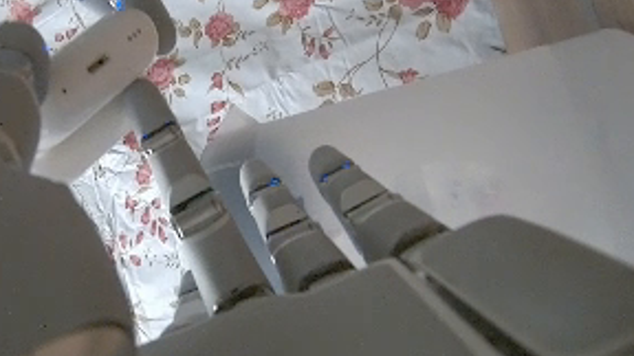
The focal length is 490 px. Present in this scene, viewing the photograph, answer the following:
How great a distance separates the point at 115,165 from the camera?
2.559 feet

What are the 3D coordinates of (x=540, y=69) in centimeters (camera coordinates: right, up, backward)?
(12.2, 5.8, -32.9)

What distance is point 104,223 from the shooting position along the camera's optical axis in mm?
787

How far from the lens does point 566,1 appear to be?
1.381 ft

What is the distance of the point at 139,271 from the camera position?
2.517 ft

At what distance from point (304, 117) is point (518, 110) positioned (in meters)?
0.126

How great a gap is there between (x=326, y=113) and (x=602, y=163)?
0.150 metres

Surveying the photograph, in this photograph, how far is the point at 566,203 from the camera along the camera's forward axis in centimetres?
30.2

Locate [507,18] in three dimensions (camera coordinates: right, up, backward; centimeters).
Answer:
(19.3, 15.9, -60.6)

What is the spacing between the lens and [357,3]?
72.2 centimetres

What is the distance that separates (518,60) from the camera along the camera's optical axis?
34.3cm

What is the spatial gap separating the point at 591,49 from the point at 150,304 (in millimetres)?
655

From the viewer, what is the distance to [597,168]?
30.1 centimetres

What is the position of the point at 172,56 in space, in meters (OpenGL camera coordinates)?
(-0.243, 0.189, -0.787)

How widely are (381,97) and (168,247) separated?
51.7cm

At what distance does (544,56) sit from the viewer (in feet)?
1.110
